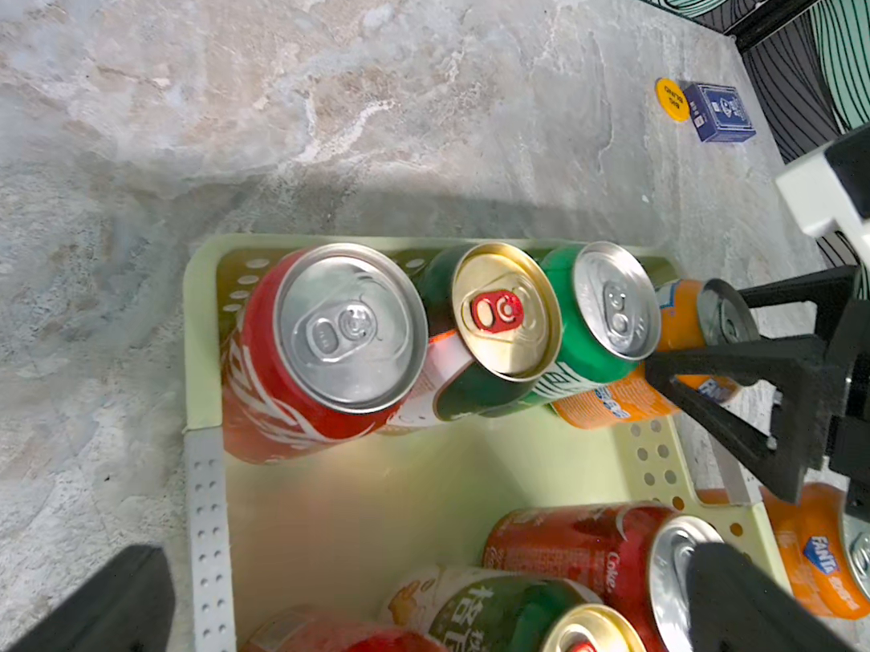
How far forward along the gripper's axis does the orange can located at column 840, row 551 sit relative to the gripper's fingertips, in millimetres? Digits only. 124
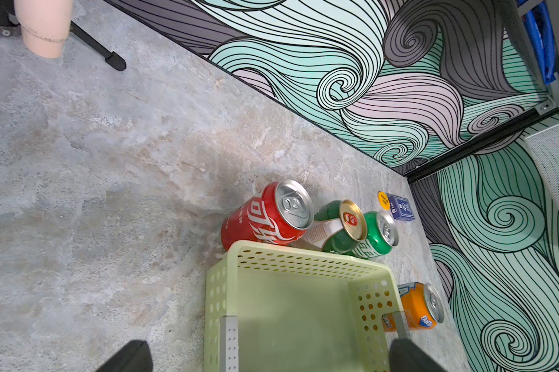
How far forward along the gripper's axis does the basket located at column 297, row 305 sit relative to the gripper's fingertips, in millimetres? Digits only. 199
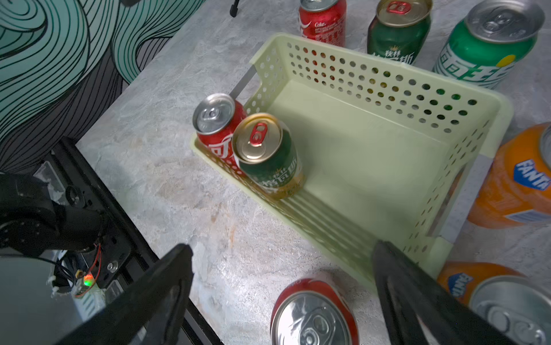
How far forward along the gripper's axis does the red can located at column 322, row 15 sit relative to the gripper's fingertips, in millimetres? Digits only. 261
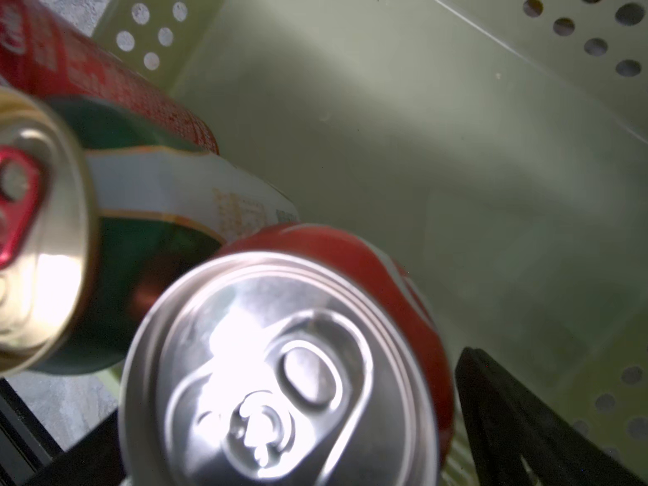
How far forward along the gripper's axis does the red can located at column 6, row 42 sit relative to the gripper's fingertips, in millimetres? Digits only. 26
